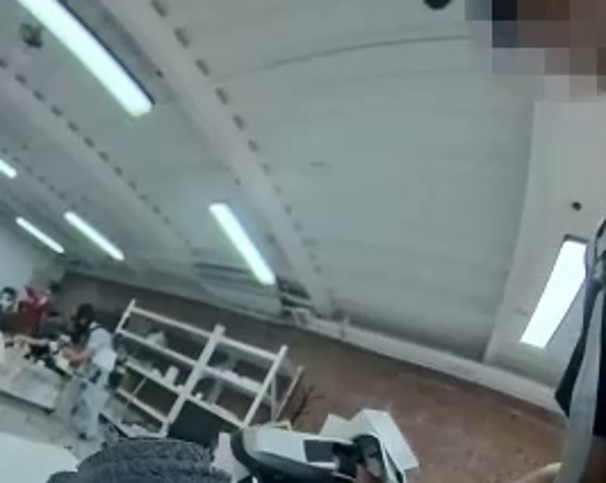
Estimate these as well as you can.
Estimate the distance between the camera and the spot at pixel (399,201). Round it. Reply in plain English. -> Along the camera's viewing axis, the spot at pixel (399,201) is 3.1 m out.
The spot at pixel (402,183) to the spot at pixel (260,215), how far? Round it. Reply in plain English. -> Between the spot at pixel (402,183) and the spot at pixel (260,215), the distance is 1.4 m.
What depth would a depth sensor at the camera report for the spot at pixel (347,408)? Round it. Reply in plain English. -> From where the picture was taken, the spot at pixel (347,408) is about 4.2 m away.
If you stretched a string from the spot at pixel (399,201) straight to the spot at pixel (283,140), how long would it be? Round it. Reply in plain English. -> The estimated distance from the spot at pixel (283,140) to the spot at pixel (399,201) is 1.0 m.
What's the 3D distance the spot at pixel (347,408) to the spot at pixel (283,463)? Round it. Reply in plain English. -> In the real scene, the spot at pixel (347,408) and the spot at pixel (283,463) are separated by 4.4 m, point to point.
Quick one: depth of the spot at pixel (260,215)? Round it. Reply in plain English. -> The distance between the camera and the spot at pixel (260,215) comes out to 3.7 m.
How far back from the lens is the spot at pixel (283,463)? Round it. Reply in plain English. -> The estimated depth of the spot at pixel (283,463) from the camera is 0.2 m.
